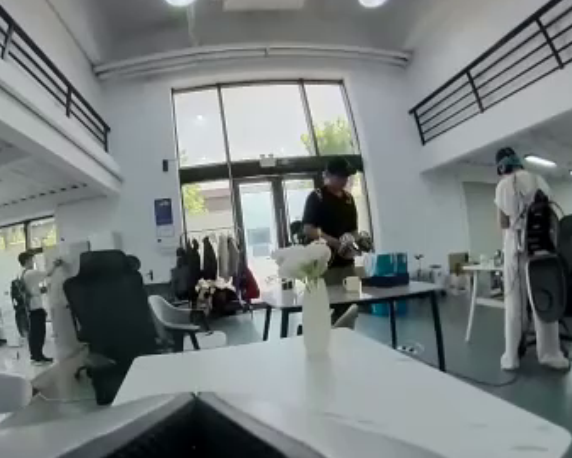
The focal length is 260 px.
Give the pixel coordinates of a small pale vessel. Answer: (311,306)
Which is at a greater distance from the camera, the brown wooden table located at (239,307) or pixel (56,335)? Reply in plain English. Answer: I can't find the brown wooden table in this picture.
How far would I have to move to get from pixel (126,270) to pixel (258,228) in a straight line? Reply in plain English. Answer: About 10.7 feet.
